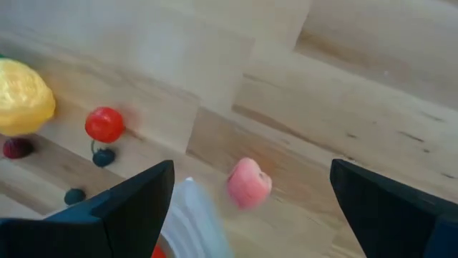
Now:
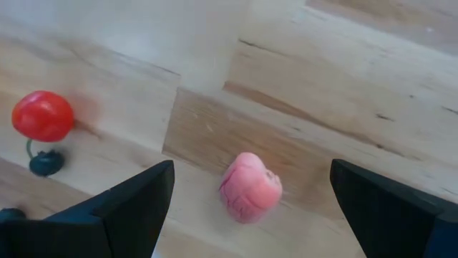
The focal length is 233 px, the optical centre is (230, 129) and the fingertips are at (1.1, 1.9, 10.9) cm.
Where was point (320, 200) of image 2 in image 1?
[304, 196]
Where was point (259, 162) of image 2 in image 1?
[255, 165]
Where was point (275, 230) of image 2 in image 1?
[267, 217]
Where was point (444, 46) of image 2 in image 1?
[398, 86]
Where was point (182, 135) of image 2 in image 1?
[201, 142]
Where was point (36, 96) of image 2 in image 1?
[101, 111]
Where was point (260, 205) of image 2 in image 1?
[252, 197]
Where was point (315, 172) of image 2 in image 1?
[300, 175]
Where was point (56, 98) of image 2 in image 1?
[112, 112]
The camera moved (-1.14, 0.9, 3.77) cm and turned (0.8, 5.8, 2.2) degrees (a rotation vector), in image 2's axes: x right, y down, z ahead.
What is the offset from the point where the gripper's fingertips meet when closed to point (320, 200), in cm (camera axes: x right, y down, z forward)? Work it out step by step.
In image 1: (304, 196)
Lens distortion: small
Without the rotation = (304, 196) rotated by (-0.8, -5.8, -2.2) degrees = (281, 195)
Shift in x = 281 − 320 = -39 px
Pixels from centre = 281 − 230 = 51 px
Depth = (focal length × move right − pixels from centre × move ahead) ÷ shift = (233 × (-1.14) − 51 × 3.77) ÷ (-39) = (-265.62 − 192.27) ÷ (-39) = -457.89 ÷ (-39) = 11.7 cm
Right of the camera = (x − centre x) × depth ÷ focal length = (320 − 230) × 11.7 ÷ 233 = 4.5 cm
Down from the camera = (y − centre y) × depth ÷ focal length = (200 − 129) × 11.7 ÷ 233 = 3.6 cm
From the fingertips = (right, down, depth) − fingertips = (4.5, 3.6, 11.7) − (1.1, 1.9, 10.9) = (3.4, 1.7, 0.8) cm
Is that point where the fingertips would close? no
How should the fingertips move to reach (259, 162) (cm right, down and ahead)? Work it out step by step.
In image 1: (255, 165)
Lens distortion: small
Without the rotation = (255, 165) rotated by (-0.8, -5.8, -2.2) degrees = (233, 168)
Shift in x = 233 − 259 = -26 px
Pixels from centre = 233 − 230 = 3 px
Depth = (focal length × move right − pixels from centre × move ahead) ÷ shift = (233 × (-1.14) − 3 × 3.77) ÷ (-26) = (-265.62 − 11.31) ÷ (-26) = -276.93 ÷ (-26) = 10.7 cm
Right of the camera = (x − centre x) × depth ÷ focal length = (259 − 230) × 10.7 ÷ 233 = 1.3 cm
Down from the camera = (y − centre y) × depth ÷ focal length = (162 − 129) × 10.7 ÷ 233 = 1.5 cm
From the fingertips = (right, down, depth) − fingertips = (1.3, 1.5, 10.7) − (1.1, 1.9, 10.9) = (0.2, -0.4, -0.2) cm
Is that point where the fingertips would close? yes
